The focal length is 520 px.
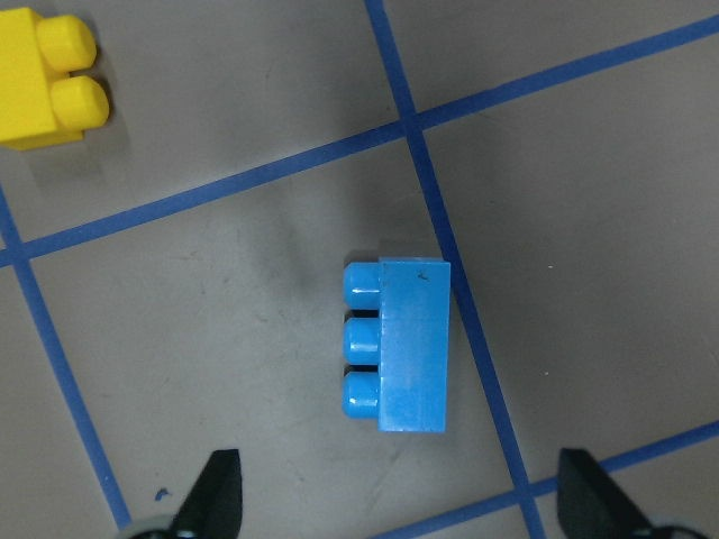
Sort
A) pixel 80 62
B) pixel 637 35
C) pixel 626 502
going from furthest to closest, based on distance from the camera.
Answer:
pixel 637 35 > pixel 80 62 > pixel 626 502

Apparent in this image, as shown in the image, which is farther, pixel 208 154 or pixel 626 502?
pixel 208 154

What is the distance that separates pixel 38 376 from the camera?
310 mm

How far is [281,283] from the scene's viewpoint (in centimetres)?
30.9

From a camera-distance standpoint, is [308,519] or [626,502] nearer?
[626,502]

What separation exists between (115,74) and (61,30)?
3.4cm

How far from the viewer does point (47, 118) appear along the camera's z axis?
0.868 feet

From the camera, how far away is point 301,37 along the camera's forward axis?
29.4 centimetres

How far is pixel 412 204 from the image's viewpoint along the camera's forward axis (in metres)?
0.306

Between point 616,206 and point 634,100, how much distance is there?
0.202 feet

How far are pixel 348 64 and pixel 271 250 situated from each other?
0.379 ft

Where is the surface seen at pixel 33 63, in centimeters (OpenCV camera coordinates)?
(-16.6, -10.5, 26.2)

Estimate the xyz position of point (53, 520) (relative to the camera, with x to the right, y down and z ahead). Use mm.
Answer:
(-191, 154, 320)

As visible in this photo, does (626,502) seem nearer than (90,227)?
Yes

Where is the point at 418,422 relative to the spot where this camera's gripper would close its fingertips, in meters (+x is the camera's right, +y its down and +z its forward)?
(0.018, 0.026, 0.127)

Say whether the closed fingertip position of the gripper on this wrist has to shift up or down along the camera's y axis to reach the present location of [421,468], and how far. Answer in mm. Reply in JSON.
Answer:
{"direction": "down", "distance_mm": 65}

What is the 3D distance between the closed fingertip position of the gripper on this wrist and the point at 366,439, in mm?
168

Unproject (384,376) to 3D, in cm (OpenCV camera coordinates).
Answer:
(1.2, 5.7, 28.4)

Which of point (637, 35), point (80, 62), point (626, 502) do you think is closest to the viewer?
point (626, 502)

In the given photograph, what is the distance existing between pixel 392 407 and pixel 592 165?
0.182 meters

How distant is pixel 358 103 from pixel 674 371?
0.253m

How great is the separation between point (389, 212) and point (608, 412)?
18.5 centimetres

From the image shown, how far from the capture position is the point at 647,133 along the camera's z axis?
0.305 m

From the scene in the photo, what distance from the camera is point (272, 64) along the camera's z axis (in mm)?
295

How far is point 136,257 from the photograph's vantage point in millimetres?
304

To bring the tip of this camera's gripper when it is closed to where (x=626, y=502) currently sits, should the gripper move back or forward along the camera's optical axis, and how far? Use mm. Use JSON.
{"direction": "back", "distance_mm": 44}

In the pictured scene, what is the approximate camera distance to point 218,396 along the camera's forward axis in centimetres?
31.5
